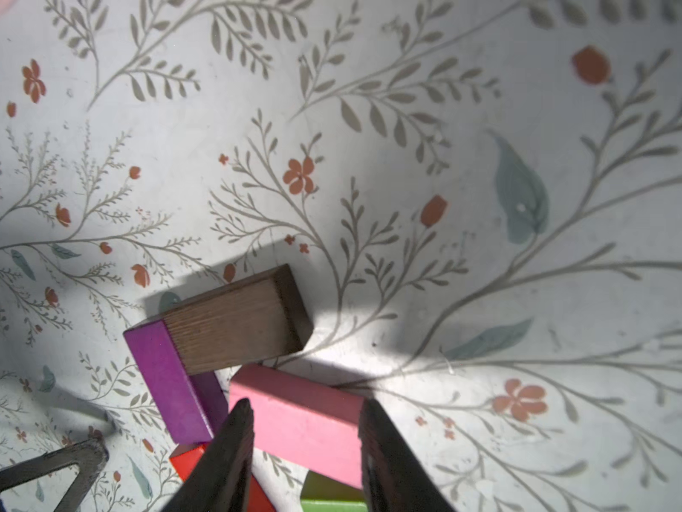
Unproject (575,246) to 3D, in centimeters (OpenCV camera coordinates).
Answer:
(6.8, -0.3, 9.2)

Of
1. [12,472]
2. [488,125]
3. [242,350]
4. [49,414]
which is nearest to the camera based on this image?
[488,125]

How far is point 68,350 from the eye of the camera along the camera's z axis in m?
0.162

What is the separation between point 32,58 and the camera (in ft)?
0.385

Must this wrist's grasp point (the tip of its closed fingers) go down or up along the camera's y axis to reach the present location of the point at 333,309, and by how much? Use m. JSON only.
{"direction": "up", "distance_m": 0.029}

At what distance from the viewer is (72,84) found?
4.56 inches

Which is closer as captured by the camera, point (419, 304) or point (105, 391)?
point (419, 304)

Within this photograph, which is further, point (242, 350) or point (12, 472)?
point (12, 472)

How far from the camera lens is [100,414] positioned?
0.553 ft

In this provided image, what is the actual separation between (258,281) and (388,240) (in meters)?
0.049

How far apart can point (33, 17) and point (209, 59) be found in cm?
9.5

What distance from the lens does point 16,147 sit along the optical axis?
13.3cm

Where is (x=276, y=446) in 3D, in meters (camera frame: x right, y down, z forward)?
(-0.027, 0.072, 0.116)

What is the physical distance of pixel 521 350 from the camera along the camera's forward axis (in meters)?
0.103

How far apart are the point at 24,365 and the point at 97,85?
0.193 m

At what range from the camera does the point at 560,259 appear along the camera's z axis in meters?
0.094

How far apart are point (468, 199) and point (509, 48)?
0.039m

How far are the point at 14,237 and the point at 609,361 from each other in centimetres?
28.3

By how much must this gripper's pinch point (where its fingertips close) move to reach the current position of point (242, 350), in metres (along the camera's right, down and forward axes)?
(-0.029, -0.014, 0.015)

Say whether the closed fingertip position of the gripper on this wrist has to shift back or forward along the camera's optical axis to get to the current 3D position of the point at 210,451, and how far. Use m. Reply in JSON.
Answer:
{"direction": "back", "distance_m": 0.027}

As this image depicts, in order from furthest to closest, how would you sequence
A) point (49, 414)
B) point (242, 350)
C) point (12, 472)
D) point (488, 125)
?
1. point (49, 414)
2. point (12, 472)
3. point (242, 350)
4. point (488, 125)

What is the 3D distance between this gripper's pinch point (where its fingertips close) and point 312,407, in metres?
0.016

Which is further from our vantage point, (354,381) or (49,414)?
(49,414)

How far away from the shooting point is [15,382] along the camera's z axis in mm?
186

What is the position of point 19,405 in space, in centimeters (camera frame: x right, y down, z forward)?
(-24.2, 10.6, 19.2)

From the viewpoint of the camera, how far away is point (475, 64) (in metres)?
0.086

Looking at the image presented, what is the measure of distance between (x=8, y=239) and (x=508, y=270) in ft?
0.848
